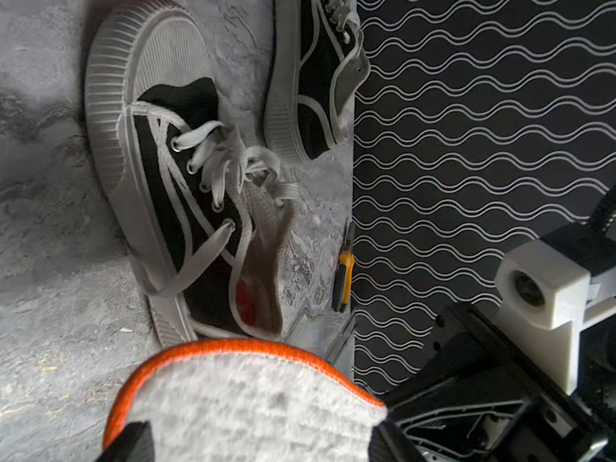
The surface at <248, 104> or the surface at <77, 308>: which one is farther away from the camera? -> The surface at <248, 104>
For the surface at <261, 438> and the surface at <600, 194>, whose distance to the camera is larger? -> The surface at <600, 194>
Give an estimate of the distance between the surface at <248, 104> and the surface at <190, 321>. A rough figure will do. -> Approximately 22 centimeters
How much extra depth does the surface at <400, 249> have over the surface at <323, 51>? A rough figure will do. -> Approximately 42 centimeters
